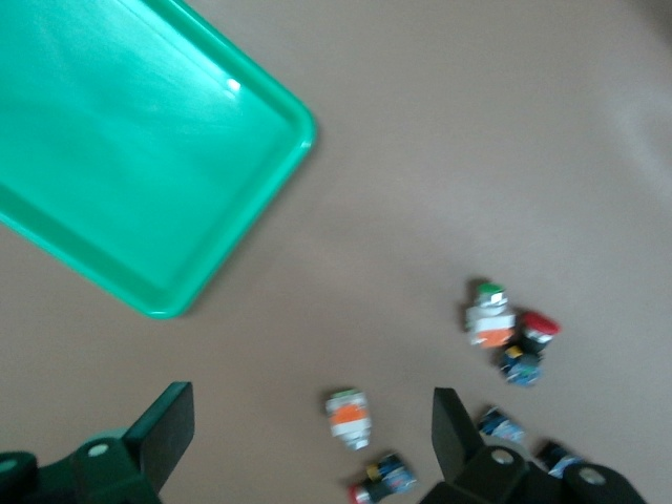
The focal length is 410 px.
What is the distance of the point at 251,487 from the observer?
49.7 centimetres

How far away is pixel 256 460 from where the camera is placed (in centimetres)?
48.6

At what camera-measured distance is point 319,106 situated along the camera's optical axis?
14.69 inches

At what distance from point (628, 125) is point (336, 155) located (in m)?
0.291

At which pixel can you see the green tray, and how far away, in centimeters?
(135, 135), 36.9 centimeters

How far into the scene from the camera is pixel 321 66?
36.3 cm

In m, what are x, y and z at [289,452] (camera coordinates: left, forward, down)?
(0.060, 0.486, 0.235)

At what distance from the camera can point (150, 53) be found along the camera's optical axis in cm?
35.0

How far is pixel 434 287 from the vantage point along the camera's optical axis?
1.434 feet

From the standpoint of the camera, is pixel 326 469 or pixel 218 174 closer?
pixel 218 174

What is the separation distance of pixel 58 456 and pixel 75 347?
0.145 metres

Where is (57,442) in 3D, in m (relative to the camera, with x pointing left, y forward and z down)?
(0.320, 0.458, 0.211)

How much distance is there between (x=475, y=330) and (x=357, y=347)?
0.418 ft

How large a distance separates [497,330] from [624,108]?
250 millimetres

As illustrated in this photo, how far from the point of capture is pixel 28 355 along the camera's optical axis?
425mm

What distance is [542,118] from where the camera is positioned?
1.283 ft

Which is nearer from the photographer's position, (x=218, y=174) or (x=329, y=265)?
(x=218, y=174)
